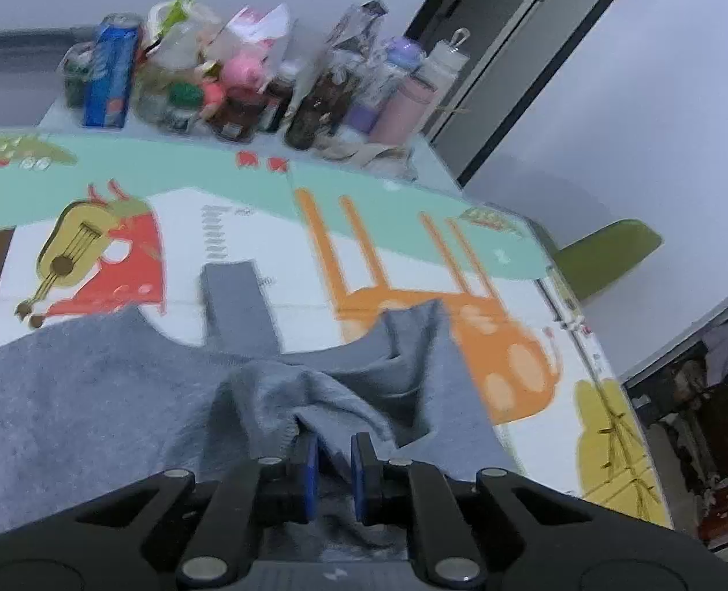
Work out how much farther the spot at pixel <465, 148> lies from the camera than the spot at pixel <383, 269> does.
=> Depth difference is 144.4 centimeters.
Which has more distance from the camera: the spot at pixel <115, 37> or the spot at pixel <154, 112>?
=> The spot at pixel <154, 112>, by depth.
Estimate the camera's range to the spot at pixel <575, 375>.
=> It's roughly 63.4 centimeters from the lens.
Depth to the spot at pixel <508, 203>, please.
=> Maybe 203.7 centimeters.
